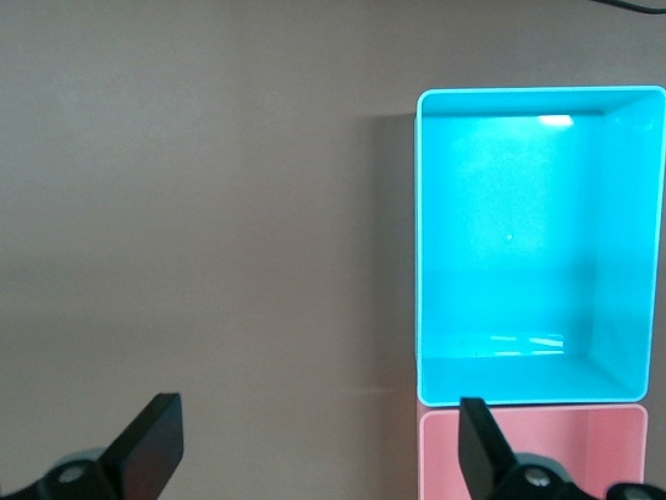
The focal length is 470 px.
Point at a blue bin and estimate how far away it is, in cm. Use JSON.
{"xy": [539, 181], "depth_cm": 55.4}
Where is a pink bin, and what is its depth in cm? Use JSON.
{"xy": [599, 441], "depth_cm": 57.0}
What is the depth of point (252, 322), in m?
0.578
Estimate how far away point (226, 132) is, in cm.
54.8
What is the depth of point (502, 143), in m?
0.548
